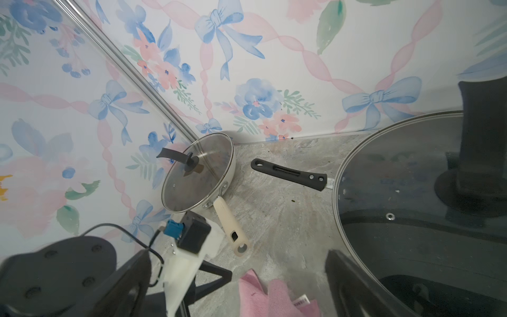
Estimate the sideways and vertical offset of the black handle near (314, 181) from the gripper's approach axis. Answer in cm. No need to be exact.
right: 14 and down: 11
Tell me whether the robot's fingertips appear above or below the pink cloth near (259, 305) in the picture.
above
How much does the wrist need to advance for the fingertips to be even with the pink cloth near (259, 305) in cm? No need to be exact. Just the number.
13
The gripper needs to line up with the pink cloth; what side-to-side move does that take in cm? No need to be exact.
right: 3
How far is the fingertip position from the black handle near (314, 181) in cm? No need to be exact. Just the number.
30
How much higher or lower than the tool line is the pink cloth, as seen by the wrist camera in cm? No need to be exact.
down: 32
